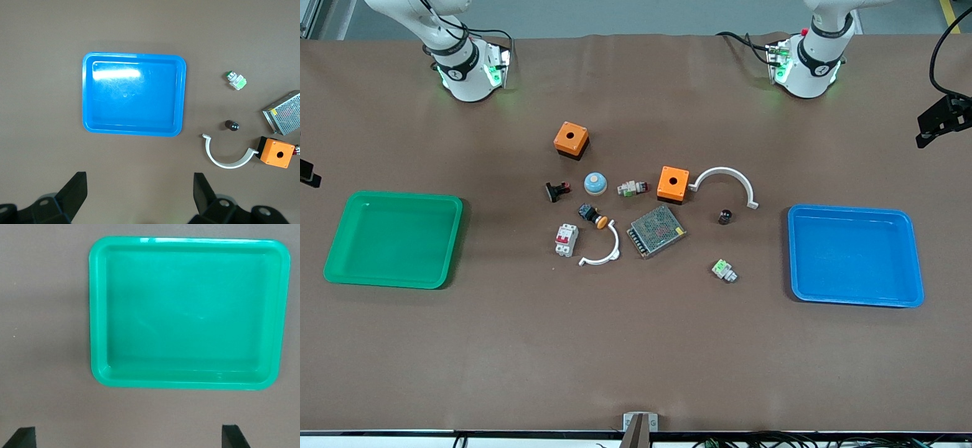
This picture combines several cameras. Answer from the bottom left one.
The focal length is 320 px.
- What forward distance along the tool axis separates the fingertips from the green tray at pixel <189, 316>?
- 40.3 centimetres.
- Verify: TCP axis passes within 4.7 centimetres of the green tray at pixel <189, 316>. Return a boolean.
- False
